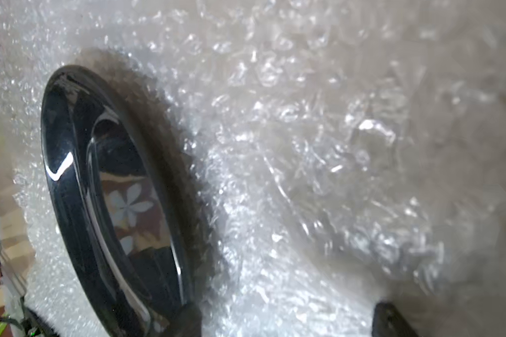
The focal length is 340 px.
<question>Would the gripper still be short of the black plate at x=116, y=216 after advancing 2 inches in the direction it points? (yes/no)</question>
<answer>Yes.</answer>
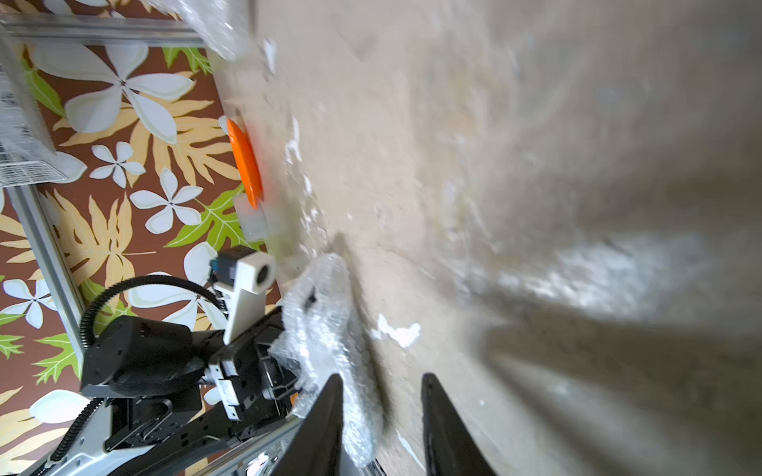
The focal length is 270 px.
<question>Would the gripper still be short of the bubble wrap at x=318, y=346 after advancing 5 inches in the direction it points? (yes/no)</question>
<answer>No.</answer>
